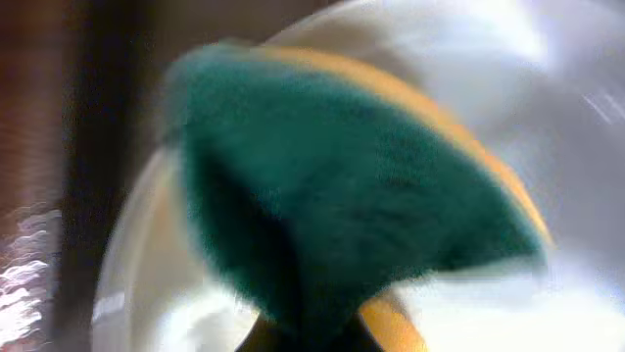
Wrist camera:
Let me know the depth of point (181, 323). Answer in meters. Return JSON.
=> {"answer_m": 0.105}
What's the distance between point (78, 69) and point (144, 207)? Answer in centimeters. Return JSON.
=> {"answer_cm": 4.2}
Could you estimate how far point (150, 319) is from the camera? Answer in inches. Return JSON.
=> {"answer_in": 4.1}
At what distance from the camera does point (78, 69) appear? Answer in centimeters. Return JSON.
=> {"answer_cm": 8.7}
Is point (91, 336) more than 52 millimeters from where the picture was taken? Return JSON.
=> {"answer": true}
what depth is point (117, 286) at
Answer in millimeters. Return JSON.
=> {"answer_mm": 99}
